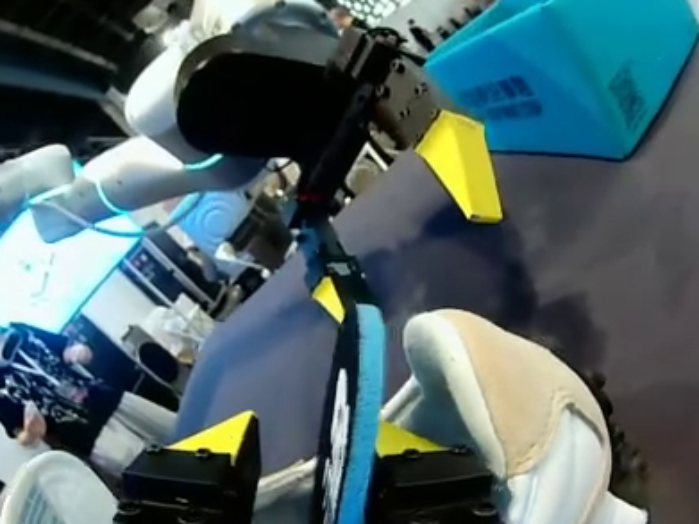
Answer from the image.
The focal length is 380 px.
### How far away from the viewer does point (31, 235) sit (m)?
1.52 m.

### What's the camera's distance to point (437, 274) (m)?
0.35 m.

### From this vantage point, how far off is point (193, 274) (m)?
4.22 m.

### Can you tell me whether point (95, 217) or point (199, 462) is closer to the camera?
Point (199, 462).

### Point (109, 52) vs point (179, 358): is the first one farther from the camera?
Yes.

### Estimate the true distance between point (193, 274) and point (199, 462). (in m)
4.52 m.

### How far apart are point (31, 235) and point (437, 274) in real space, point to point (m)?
2.16 m.

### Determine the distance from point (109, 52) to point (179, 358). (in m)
5.26 m.

